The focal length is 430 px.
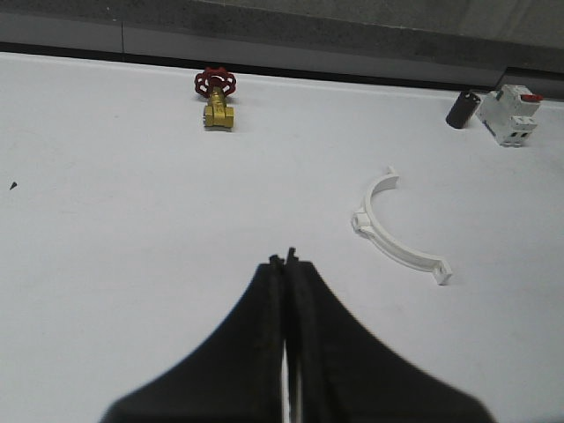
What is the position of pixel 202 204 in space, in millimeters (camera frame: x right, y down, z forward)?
(-81, 13, 437)

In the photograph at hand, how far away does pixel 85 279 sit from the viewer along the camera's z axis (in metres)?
0.35

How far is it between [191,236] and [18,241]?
143 mm

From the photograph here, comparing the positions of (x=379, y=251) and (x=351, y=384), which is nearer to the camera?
(x=351, y=384)

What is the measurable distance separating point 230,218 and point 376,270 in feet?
0.50

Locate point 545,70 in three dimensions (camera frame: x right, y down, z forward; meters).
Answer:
(0.439, -0.203, 0.730)

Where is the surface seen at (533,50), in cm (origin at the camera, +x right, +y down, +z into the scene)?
(39.1, -22.0, 67.9)

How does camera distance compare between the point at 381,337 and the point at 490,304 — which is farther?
the point at 490,304

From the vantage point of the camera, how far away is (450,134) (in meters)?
0.62

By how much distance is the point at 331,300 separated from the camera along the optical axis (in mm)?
99

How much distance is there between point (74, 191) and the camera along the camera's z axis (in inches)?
16.36

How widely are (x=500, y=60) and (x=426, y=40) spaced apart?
0.475 feet

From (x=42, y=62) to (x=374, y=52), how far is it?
0.45 metres

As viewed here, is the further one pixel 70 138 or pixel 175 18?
pixel 175 18

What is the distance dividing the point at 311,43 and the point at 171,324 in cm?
43.0

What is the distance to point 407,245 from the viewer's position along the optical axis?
453 mm

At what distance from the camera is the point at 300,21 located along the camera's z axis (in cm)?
57.9

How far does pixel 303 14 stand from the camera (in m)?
0.58

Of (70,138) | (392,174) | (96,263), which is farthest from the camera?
(392,174)

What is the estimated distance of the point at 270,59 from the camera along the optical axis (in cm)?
62.2

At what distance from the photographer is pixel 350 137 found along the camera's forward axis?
56.9cm

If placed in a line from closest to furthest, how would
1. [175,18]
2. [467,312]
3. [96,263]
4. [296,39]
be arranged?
[96,263] < [467,312] < [175,18] < [296,39]

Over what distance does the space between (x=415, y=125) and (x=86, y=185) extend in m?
0.44
